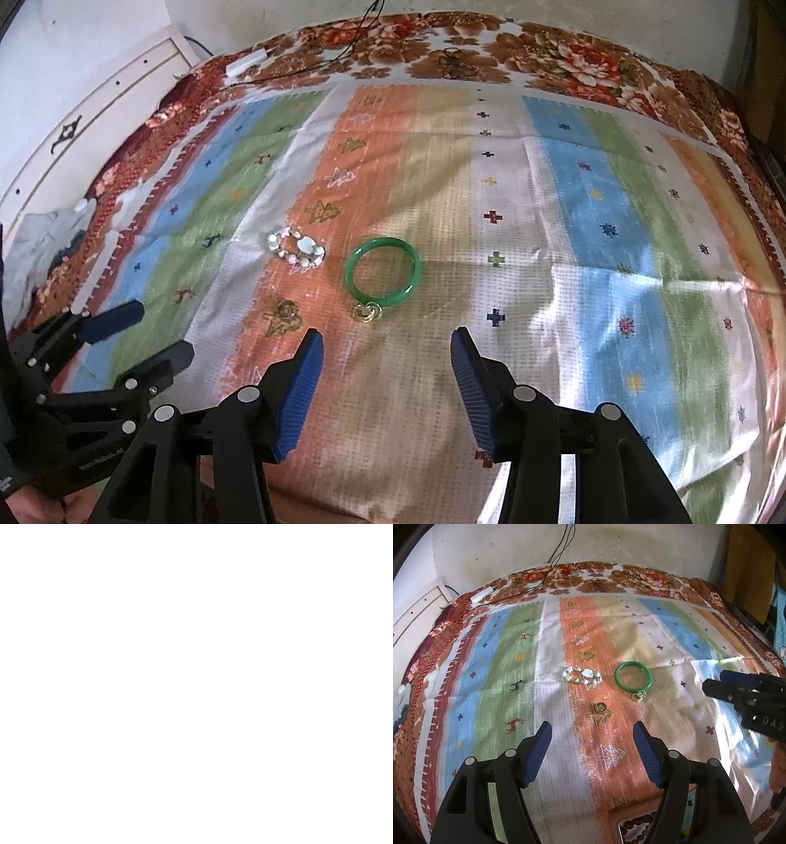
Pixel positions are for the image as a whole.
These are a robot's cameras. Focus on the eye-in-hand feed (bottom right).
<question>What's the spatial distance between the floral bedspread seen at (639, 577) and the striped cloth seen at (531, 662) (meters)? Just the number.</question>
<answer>0.77</answer>
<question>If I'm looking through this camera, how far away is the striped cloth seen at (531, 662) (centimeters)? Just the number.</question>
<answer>30</answer>
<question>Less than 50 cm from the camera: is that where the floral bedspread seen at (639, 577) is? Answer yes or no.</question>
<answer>No.</answer>
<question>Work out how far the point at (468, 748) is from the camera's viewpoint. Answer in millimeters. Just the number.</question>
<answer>176</answer>
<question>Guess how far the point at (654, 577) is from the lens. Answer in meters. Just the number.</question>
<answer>0.66</answer>
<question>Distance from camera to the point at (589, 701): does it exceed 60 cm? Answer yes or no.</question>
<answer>No.</answer>
